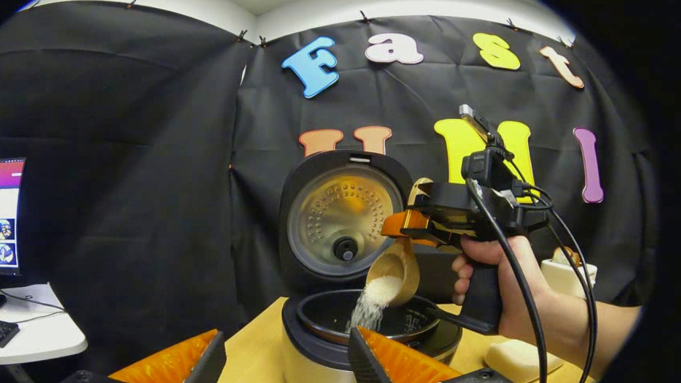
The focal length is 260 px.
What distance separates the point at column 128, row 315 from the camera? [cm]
47.0 centimetres

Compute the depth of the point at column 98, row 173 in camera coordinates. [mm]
482 millimetres

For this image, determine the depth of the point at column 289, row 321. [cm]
25.5 centimetres

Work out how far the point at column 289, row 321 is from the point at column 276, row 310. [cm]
41.6 centimetres

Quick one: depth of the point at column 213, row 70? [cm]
85.0 centimetres

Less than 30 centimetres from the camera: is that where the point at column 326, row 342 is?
Yes

